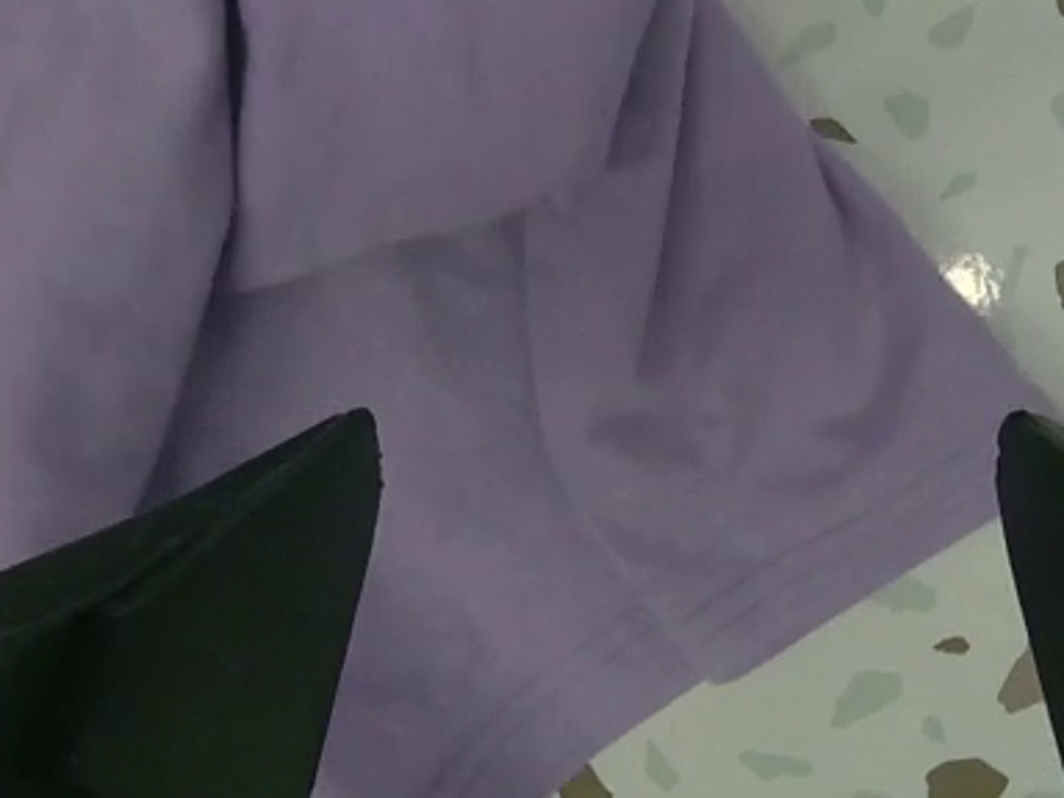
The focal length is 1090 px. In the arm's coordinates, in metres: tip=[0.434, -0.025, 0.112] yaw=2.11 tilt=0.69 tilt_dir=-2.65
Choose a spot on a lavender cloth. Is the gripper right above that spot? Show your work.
Lavender cloth: pixel (270, 70)
Spot straight below the gripper: (673, 315)
Error right in the picture ≈ -0.081 m
Error up in the picture ≈ 0.053 m
Picture right, in the arm's axes = (cos(yaw), sin(yaw)) = (cos(2.11), sin(2.11)) = (-0.513, 0.858)
Picture up, in the arm's axes = (-sin(yaw), cos(yaw)) = (-0.858, -0.513)
Move = error right × picture right + error up × picture up = -0.081 × (-0.513, 0.858) + 0.053 × (-0.858, -0.513) = (-0.004, -0.097) m
Target = tip + move = (0.434, -0.025) + (-0.004, -0.097) = (0.430, -0.122) m
Distance to move = √((-0.004)² + (-0.097)²) = 0.097 m
Lined up (within 0.02 m)? 0.097 ≥ 0.02, so no
